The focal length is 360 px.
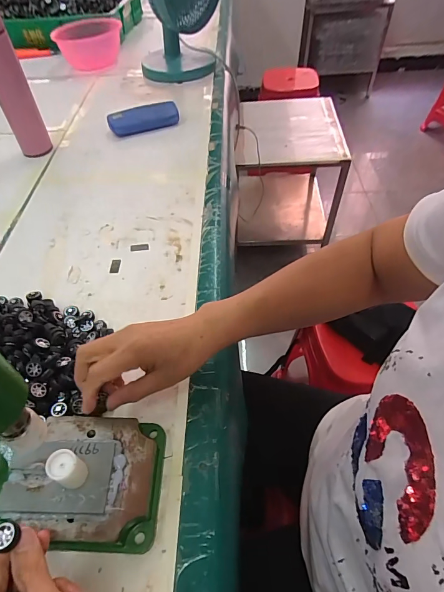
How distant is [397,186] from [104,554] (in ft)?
7.453

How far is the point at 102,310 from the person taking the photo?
1.512 feet

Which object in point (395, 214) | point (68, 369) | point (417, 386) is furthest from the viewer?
point (395, 214)

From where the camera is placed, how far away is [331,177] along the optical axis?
1.828 metres

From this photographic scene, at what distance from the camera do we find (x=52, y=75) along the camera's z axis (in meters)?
1.080

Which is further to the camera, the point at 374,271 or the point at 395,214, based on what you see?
the point at 395,214

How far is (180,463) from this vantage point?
330 mm

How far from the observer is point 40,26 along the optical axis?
3.793ft

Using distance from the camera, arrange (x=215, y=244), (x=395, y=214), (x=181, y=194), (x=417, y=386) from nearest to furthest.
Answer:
(x=417, y=386), (x=215, y=244), (x=181, y=194), (x=395, y=214)

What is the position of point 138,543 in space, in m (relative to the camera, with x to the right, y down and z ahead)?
(-0.074, 0.218, 0.278)

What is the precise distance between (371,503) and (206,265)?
1.183ft

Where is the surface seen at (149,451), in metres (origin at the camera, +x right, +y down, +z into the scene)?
(-0.069, 0.147, 0.310)

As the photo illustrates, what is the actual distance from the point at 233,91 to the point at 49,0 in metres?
0.630

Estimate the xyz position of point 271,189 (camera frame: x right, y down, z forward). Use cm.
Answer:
(21.7, -47.0, 176.3)

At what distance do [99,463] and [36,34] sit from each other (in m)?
1.352

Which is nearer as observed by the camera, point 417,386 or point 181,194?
point 417,386

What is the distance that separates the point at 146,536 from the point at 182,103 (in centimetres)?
90.7

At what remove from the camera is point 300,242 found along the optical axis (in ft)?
5.128

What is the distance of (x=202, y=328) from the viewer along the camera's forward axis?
34.6 cm

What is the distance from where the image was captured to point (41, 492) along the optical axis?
274 millimetres

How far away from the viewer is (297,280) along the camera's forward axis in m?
0.382

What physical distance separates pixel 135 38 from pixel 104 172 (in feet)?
2.841

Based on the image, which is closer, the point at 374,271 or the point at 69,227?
the point at 374,271
